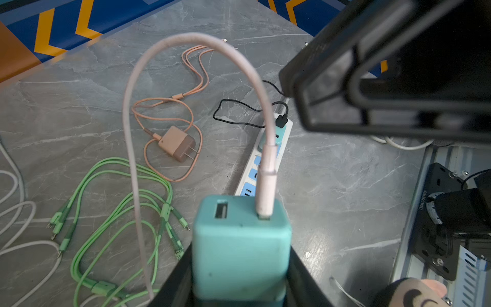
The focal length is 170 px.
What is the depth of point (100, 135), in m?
0.299
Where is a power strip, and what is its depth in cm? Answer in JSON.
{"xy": [246, 188], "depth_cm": 26.6}
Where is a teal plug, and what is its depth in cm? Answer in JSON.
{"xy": [241, 245], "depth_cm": 6.6}
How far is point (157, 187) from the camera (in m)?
0.277
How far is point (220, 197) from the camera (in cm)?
8.4
